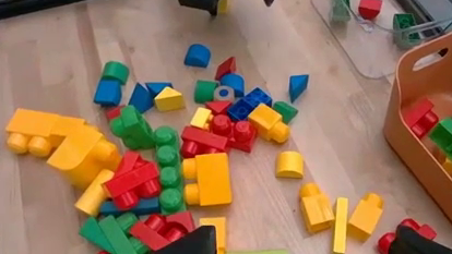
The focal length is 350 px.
### Work out how far left or right the yellow block at (x=206, y=168) is from the claw. Give it in mm. Just the number. Count right as positive.
-96

### After going 600 mm forward, am I still short of the yellow block at (x=206, y=168)? (yes/no)
No.

